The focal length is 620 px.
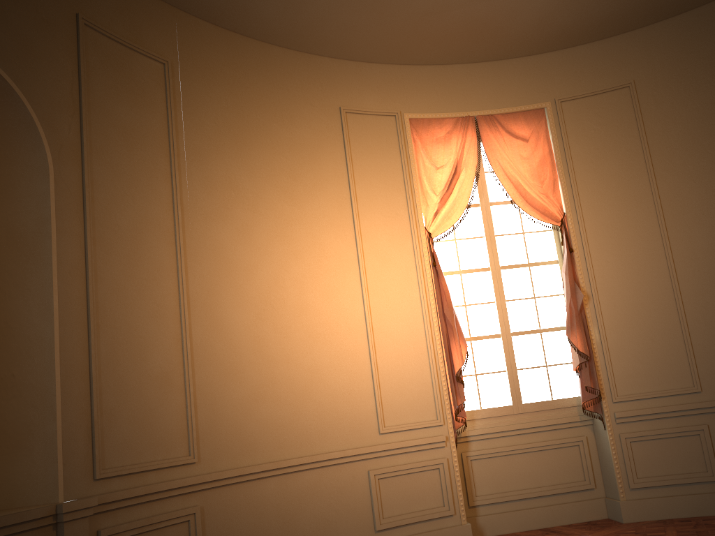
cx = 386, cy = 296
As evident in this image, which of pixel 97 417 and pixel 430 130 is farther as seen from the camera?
pixel 430 130

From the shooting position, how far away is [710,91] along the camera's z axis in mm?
5331

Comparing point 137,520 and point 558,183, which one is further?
point 558,183

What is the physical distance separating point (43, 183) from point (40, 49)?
80 centimetres

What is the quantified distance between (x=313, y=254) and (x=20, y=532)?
2762 millimetres

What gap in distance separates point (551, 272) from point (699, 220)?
130 cm

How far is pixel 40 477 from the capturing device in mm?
3155

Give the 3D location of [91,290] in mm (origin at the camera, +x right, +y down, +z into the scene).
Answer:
(-1677, -34, 3521)

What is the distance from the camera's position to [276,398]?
4492mm

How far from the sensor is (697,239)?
207 inches

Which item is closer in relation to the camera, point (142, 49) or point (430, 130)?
point (142, 49)

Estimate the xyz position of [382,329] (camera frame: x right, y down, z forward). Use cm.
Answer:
(-3, 27, 512)

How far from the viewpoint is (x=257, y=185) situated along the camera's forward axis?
4792 millimetres

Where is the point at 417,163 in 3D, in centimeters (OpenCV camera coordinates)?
(28, -120, 558)

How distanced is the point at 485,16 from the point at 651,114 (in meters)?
1.73

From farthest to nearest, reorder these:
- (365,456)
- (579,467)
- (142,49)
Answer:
(579,467) → (365,456) → (142,49)

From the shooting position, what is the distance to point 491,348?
5.56 m

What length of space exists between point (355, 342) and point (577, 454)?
2.23 metres

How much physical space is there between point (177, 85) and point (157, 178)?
0.79 m

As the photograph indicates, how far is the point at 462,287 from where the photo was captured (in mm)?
5644

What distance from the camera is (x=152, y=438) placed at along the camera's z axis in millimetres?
3716

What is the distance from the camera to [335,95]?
5.43 metres

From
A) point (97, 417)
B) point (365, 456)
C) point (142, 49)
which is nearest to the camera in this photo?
point (97, 417)
